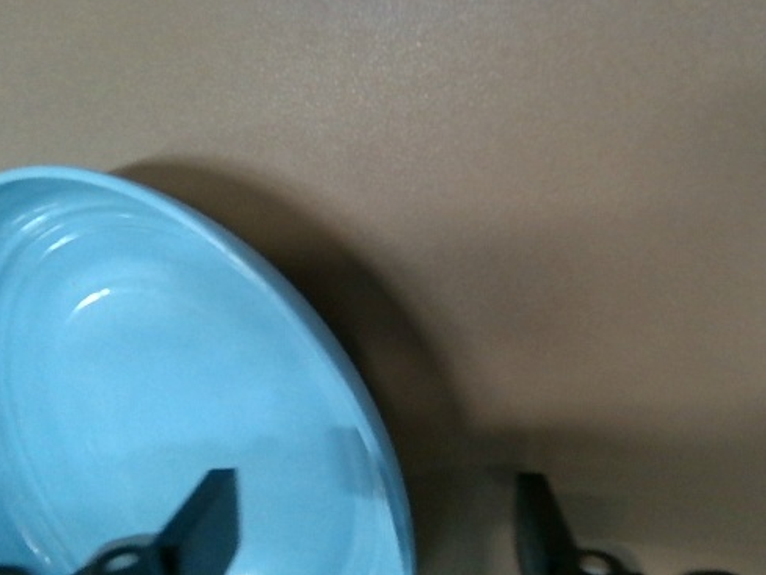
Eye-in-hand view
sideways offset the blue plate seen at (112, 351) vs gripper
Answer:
Should be 0.089 metres left.
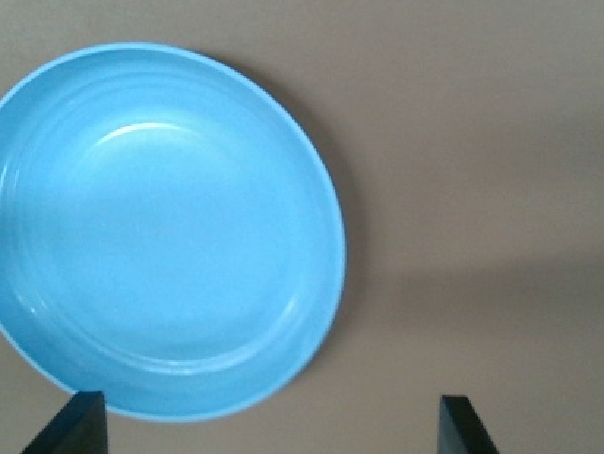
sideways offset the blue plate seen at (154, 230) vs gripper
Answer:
Should be 0.073 metres left.
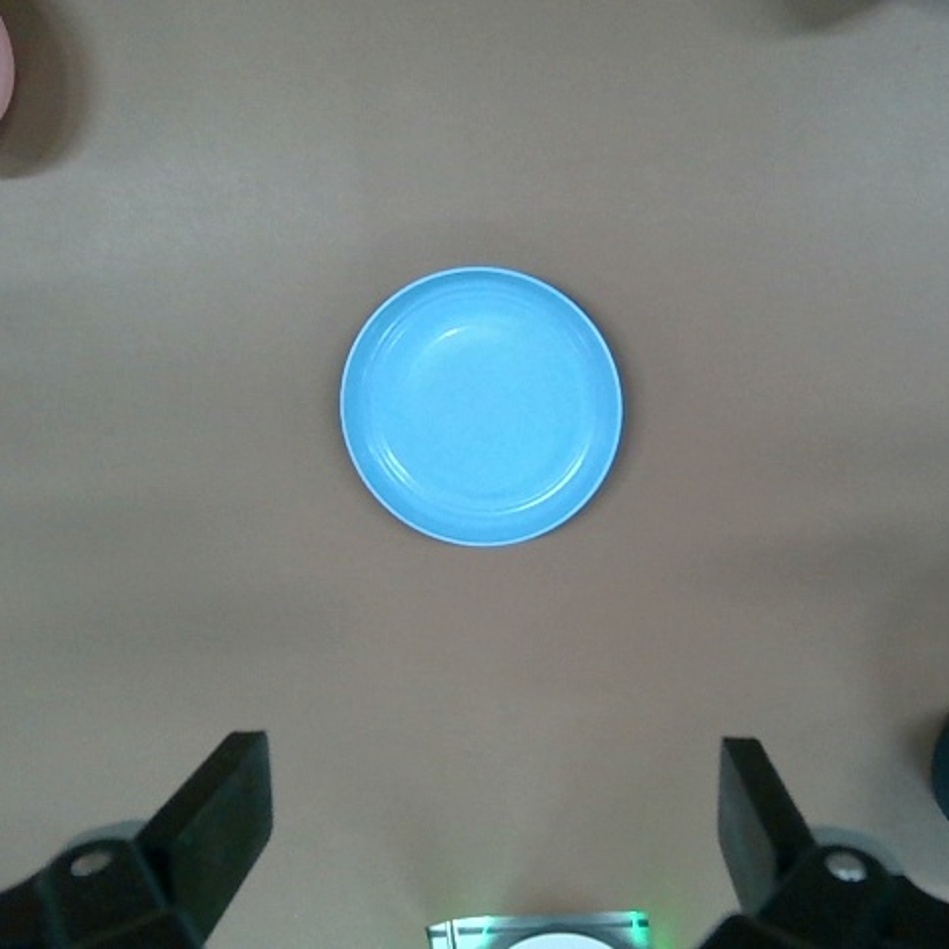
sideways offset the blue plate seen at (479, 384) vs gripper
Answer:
Should be 0.038 metres left.
